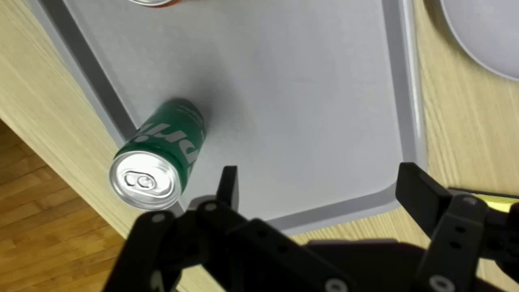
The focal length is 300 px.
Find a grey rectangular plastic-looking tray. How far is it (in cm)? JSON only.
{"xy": [294, 70], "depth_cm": 28.7}
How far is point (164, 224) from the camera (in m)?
0.102
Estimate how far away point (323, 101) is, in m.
0.302
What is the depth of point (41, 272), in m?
1.468
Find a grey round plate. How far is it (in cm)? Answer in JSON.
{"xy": [481, 19], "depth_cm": 26.4}
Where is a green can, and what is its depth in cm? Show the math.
Location: (155, 158)
Endpoints: (136, 132), (188, 179)
Size in the image = √((188 - 136)² + (179 - 132)²) = 70 px
True size ≈ 5.3 cm
Distance = focal length × true size / size in the image = 300 × 5.3 / 70 = 22.7 cm
